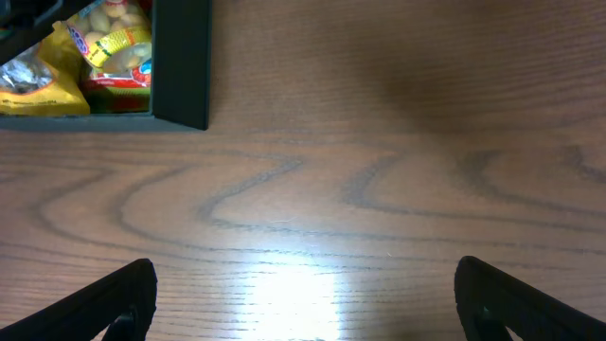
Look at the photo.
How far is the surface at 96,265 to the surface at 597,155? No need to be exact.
0.46 m
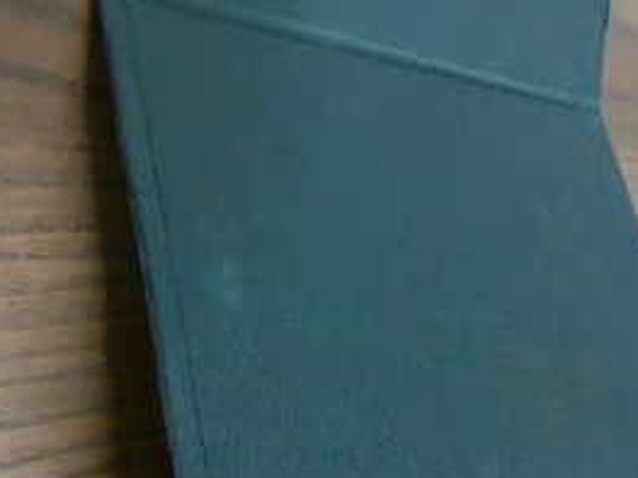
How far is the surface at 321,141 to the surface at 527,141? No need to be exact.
0.10 m
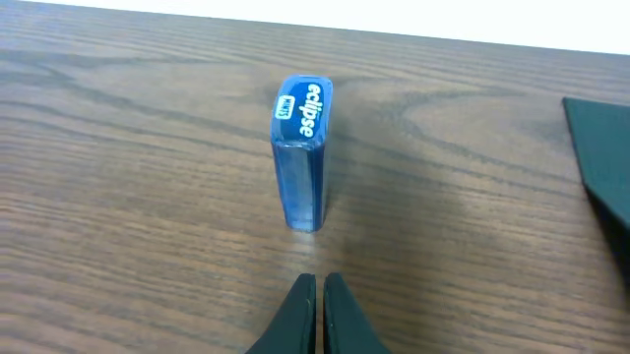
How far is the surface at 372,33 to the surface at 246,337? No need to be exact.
0.26 m
